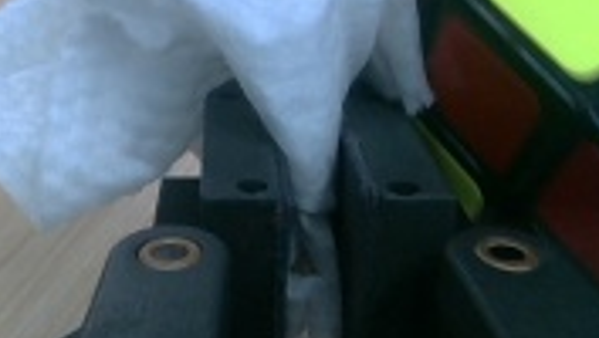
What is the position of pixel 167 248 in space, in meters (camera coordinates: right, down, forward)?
(-0.013, 0.008, 0.071)

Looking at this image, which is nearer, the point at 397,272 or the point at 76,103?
the point at 397,272

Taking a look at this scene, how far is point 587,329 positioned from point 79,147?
0.068 meters

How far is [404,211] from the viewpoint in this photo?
2.92 inches

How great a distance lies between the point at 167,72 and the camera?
0.095 m

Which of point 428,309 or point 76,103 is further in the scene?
point 76,103

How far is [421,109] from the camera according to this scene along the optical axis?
0.084m

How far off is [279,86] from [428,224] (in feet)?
0.072

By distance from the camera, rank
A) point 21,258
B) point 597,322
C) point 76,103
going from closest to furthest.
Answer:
point 597,322, point 76,103, point 21,258

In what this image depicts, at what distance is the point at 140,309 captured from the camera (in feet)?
0.206

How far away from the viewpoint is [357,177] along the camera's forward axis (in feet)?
0.262

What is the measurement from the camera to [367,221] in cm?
7.6

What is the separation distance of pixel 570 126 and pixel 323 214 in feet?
0.103

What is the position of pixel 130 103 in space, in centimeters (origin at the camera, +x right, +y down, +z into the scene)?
(-2.3, -0.9, 9.8)

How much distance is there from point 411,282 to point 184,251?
2.3 cm

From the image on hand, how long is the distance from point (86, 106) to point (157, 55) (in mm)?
14

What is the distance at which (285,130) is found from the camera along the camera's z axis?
8.5 centimetres

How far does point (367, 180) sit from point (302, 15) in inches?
0.75

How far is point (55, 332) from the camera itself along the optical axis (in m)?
0.199

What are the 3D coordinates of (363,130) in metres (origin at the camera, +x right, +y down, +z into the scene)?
(0.007, -0.005, 0.085)

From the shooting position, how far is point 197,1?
0.262 ft

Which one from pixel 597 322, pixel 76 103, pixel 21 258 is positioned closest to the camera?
pixel 597 322
